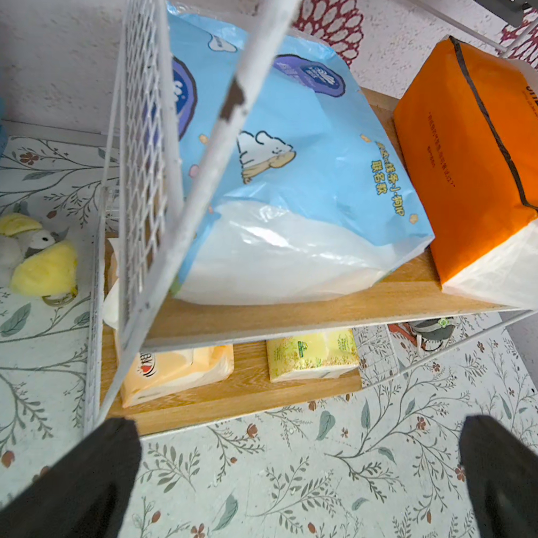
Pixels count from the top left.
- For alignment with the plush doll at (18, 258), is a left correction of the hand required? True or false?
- True.
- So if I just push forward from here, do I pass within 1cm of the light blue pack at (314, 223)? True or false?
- False.
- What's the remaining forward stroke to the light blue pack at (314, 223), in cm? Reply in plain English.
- Along the gripper's pointing direction, the light blue pack at (314, 223) lies ahead of the fingertips by 5.2cm.
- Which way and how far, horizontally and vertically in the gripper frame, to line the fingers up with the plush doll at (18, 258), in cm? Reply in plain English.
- Aligning the claw with the plush doll at (18, 258) in the gripper's frame takes 23.8cm left and 6.3cm down.
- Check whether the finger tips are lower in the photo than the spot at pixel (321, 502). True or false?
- False.
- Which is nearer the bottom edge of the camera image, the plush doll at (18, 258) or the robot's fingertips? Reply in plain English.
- The robot's fingertips are closer to the bottom edge than the plush doll at (18, 258).
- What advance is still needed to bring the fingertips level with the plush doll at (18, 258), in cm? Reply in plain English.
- The axial distance from the jaws to the plush doll at (18, 258) is 19.3cm.
